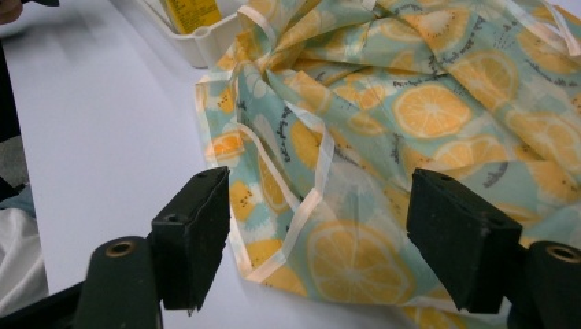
Point 215,118 has a depth from the camera of 24 centimetres.
The depth of point 529,281 is 6 centimetres.
The actual distance between point 215,118 and point 455,272 is close to 21 centimetres.
Point 414,143 has a depth from the camera of 20 centimetres.
Between point 22,128 and point 76,26, the lens is nearest to point 22,128.
The z-distance from the camera to point 455,272 is 7 centimetres.
